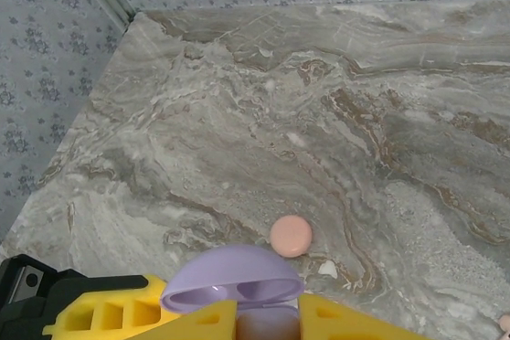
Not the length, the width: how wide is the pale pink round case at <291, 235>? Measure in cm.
4.9cm.
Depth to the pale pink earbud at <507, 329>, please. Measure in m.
0.320m.
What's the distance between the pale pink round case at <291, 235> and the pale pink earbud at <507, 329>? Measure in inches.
8.7in.
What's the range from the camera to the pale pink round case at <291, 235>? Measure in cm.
40.8cm.
